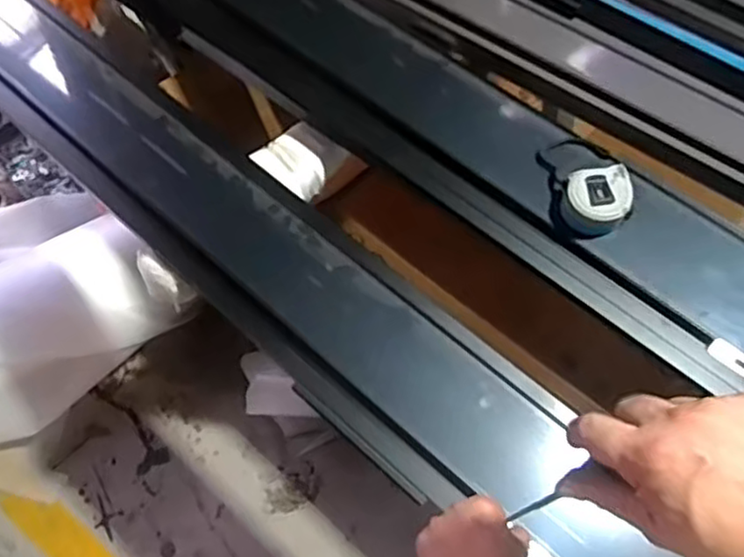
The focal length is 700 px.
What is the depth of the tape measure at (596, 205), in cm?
74.2
